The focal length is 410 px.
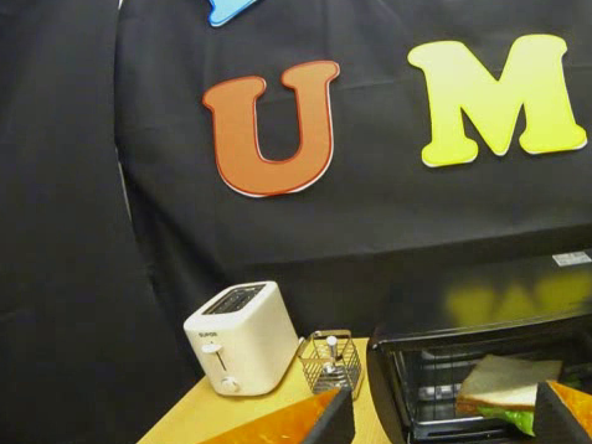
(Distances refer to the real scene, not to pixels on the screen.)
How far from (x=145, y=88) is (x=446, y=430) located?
944 millimetres

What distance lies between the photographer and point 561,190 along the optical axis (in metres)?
0.59

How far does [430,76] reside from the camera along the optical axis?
0.65 meters

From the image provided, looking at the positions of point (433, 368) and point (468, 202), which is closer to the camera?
point (433, 368)

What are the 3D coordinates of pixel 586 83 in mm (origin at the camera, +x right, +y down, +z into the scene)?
(521, -312, 554)

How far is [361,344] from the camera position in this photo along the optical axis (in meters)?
0.69

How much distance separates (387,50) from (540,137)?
347mm

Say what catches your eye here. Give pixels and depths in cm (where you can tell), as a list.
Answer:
- small wire basket [331, 364]
- black electric oven [528, 314]: 31.1 cm
- white toaster [238, 334]: 55.3 cm
- sandwich [504, 383]: 34.2 cm

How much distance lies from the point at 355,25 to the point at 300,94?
0.19 meters

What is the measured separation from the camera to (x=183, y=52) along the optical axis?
0.82m

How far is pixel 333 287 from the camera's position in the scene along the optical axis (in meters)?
0.76

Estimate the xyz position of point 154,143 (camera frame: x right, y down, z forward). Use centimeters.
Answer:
(-33.8, -19.3, 85.6)

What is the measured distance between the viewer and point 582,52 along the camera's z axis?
1.798 feet

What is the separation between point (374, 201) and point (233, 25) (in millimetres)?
540

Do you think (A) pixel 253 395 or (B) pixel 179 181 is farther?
(B) pixel 179 181

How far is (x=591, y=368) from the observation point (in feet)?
1.11

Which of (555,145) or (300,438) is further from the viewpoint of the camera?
(555,145)

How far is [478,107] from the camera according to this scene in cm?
63.2
